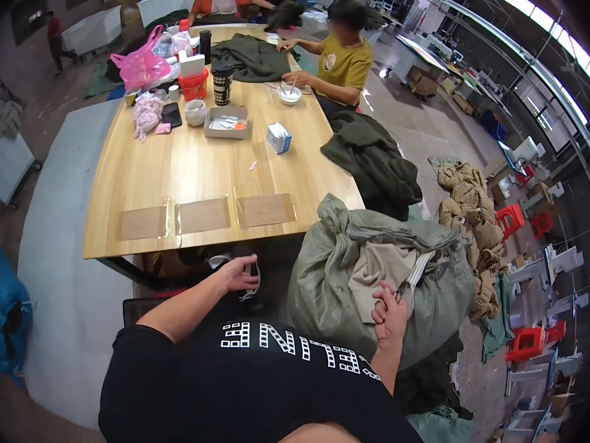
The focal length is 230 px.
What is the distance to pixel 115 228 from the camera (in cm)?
55.5

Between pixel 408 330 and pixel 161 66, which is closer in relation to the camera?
pixel 408 330

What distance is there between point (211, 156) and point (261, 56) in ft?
2.775

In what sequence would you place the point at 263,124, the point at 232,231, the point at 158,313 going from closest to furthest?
the point at 158,313 → the point at 232,231 → the point at 263,124

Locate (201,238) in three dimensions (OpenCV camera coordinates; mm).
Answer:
(-270, 48, 626)

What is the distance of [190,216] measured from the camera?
2.119ft

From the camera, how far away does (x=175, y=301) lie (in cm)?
35.7

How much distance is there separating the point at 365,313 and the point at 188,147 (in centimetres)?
78.2

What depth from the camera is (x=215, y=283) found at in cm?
44.5

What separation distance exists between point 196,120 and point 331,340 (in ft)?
2.761

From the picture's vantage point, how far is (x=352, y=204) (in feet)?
2.578

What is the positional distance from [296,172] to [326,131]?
29.2 centimetres

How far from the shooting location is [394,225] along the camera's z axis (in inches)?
21.54

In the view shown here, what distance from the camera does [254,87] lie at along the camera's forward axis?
97.1 centimetres

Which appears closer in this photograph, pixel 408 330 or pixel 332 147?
pixel 408 330

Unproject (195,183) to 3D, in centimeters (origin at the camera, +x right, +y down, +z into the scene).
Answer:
(-32.3, -12.5, 69.0)

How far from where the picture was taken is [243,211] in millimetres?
694

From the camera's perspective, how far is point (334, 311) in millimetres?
481

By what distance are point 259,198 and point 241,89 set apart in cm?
61.7

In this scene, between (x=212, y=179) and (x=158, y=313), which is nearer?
(x=158, y=313)

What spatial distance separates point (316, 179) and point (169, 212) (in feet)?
1.666

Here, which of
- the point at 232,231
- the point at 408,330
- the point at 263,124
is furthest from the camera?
the point at 263,124

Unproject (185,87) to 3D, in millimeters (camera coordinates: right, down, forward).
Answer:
(-465, -586, 781)
